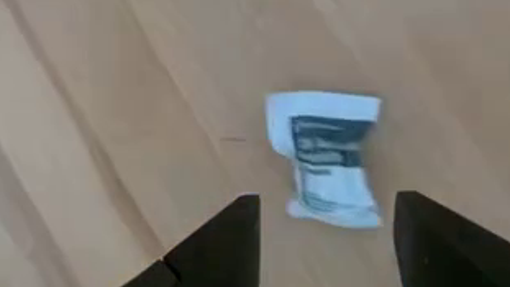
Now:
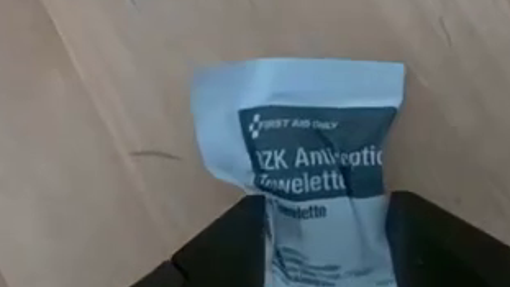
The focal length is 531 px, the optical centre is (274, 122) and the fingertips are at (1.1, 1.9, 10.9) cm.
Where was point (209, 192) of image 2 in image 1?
[263, 159]
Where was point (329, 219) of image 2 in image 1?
[332, 176]
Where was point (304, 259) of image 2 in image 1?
[318, 197]
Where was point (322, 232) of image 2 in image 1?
[328, 183]
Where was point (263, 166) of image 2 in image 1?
[299, 146]
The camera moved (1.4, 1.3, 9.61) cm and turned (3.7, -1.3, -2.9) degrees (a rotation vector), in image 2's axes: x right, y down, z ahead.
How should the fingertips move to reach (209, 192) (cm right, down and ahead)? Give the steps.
In image 1: (263, 159)
Lens distortion: small
Without the rotation = (263, 159) rotated by (-3.7, 1.3, 2.9) degrees = (272, 193)
Parallax in x = 272 − 209 = 63 px
Pixels from centre = 272 − 274 = -2 px
Depth = (focal length × move right − pixels from centre × move ahead) / parallax = (531 × 1.4 − (-2) × 9.61) / 63 = (743.4 − (-19.22)) / 63 = 762.62 / 63 = 12.1 cm
Right of the camera = (x − centre x) × depth / focal length = (209 − 274) × 12.1 / 531 = -1.5 cm
Down from the camera = (y − centre y) × depth / focal length = (192 − 122) × 12.1 / 531 = 1.6 cm
From the fingertips = (right, down, depth) − fingertips = (-1.5, 1.6, 12.1) − (1.1, 1.9, 10.9) = (-2.6, -0.3, 1.2) cm
Between the fingers? maybe
